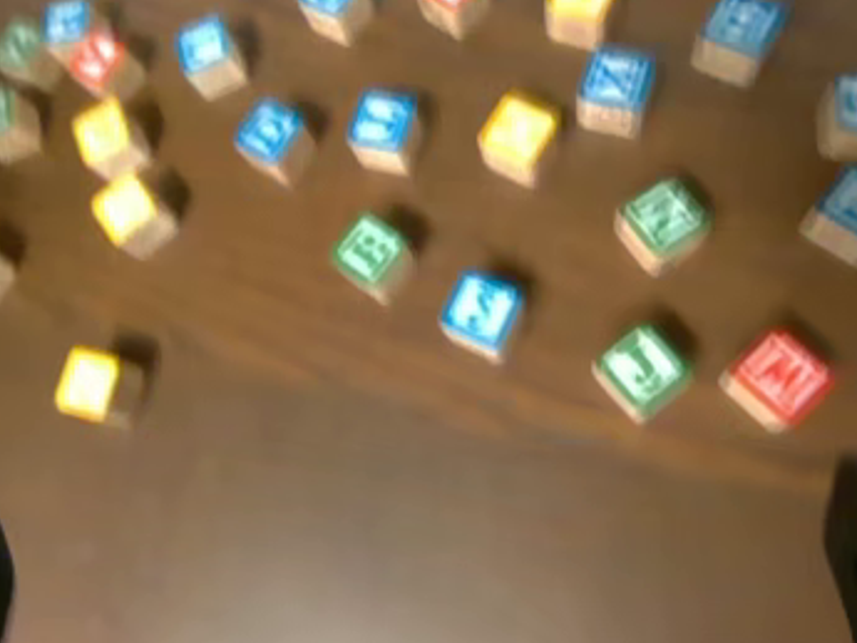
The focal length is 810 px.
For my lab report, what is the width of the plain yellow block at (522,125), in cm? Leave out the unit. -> 3.3
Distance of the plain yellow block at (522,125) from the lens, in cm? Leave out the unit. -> 41.7
